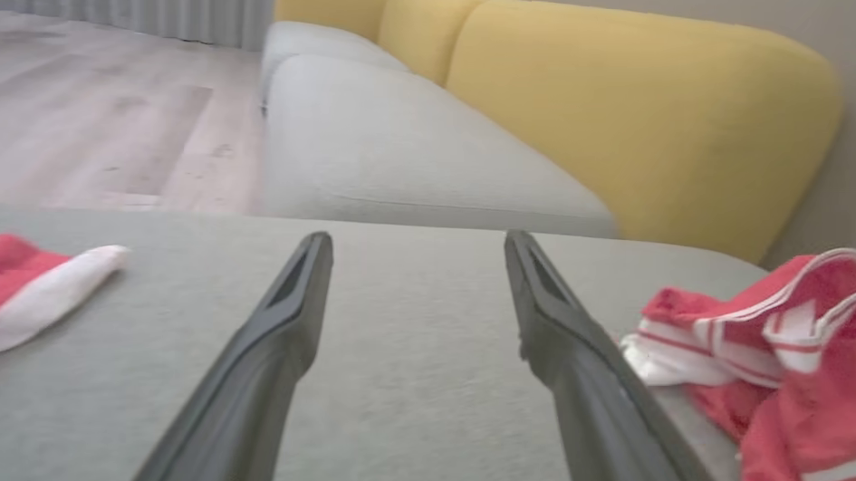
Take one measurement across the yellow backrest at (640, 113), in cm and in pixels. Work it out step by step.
Physical size ~ 41.5 cm
Opposite edges: (620, 225), (659, 15)
Size in pixels = sqrt((659 - 620)**2 + (225 - 15)**2) = 214 px
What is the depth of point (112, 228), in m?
0.33
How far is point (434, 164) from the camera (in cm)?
69.6
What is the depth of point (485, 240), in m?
0.45
